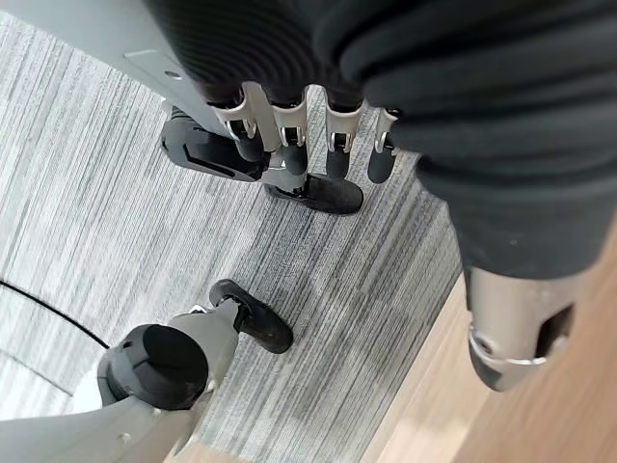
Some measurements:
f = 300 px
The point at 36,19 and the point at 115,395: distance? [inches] 10 in
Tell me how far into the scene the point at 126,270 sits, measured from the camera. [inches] 23 in
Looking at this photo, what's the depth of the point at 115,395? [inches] 10 in
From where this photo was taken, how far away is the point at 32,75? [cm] 58 cm
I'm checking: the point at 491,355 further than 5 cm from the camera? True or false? true
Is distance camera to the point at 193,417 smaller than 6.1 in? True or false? false
